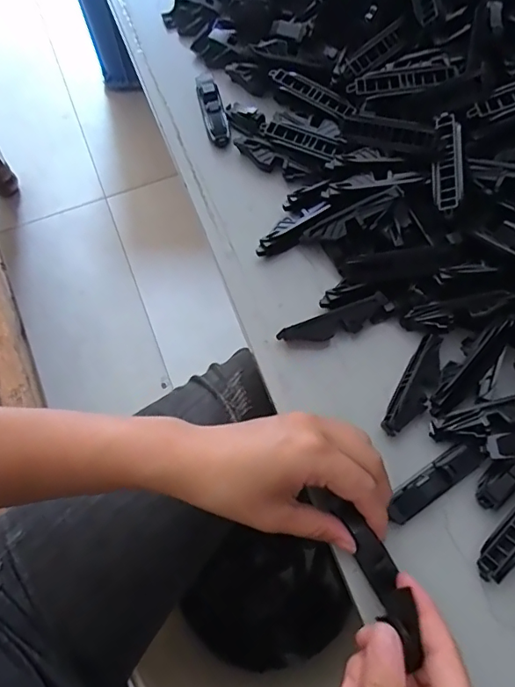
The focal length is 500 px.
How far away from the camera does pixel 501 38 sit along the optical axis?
0.344 m

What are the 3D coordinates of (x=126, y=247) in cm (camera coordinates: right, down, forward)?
(-27.1, -19.8, 103.0)

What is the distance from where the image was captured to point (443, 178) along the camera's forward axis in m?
0.342

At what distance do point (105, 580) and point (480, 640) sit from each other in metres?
0.282

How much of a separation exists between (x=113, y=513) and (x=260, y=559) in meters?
0.421

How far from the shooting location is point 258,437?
28.5 centimetres

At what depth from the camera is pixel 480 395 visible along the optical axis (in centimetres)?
33.7

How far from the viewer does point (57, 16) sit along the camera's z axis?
1.233 metres

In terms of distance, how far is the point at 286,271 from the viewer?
398 mm

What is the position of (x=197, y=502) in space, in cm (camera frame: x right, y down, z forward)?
(-3.4, 9.0, 28.1)

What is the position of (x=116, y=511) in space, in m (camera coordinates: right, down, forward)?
(-0.121, 0.145, 0.430)

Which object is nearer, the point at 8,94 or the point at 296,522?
the point at 296,522

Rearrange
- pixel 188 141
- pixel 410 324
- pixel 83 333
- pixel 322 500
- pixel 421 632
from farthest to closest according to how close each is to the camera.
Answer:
pixel 83 333 → pixel 188 141 → pixel 410 324 → pixel 322 500 → pixel 421 632

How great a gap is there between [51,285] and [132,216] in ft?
0.714

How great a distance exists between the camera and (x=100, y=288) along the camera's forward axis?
3.335 feet

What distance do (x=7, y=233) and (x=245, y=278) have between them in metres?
0.898

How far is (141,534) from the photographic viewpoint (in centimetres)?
42.0

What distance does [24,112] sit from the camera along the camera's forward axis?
129.2 cm

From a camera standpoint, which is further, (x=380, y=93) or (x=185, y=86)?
(x=185, y=86)

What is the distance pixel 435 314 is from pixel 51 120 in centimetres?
135.7

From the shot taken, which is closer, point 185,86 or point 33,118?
point 185,86

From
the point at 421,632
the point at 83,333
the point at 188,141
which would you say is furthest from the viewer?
the point at 83,333
